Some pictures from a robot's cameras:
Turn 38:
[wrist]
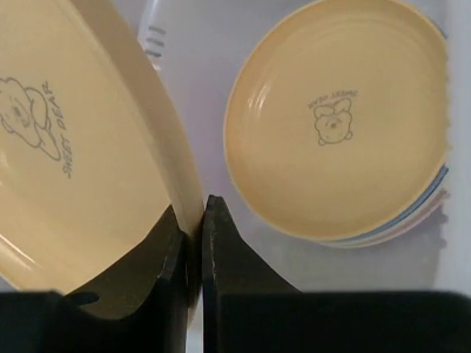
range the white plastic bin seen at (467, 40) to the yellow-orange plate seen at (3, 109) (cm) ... 21.0
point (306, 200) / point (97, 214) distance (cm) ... 22.8
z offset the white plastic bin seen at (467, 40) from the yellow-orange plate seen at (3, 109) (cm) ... 5.5
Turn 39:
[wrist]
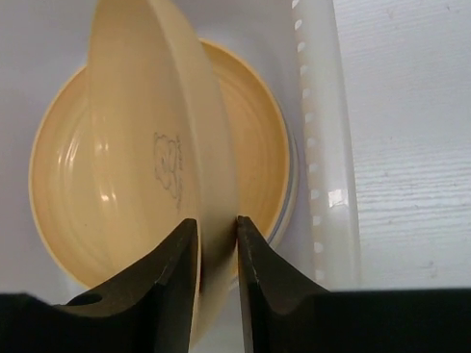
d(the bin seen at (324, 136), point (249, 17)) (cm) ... 18.5
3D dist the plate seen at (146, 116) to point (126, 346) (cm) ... 19.9
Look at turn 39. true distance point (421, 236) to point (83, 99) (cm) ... 28.2
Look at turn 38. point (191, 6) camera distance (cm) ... 42.5
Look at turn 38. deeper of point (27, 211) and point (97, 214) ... point (27, 211)
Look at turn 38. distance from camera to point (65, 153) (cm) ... 16.1
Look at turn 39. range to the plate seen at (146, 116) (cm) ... 24.6
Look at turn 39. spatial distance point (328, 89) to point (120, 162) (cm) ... 16.4
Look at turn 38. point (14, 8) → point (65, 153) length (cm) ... 5.2
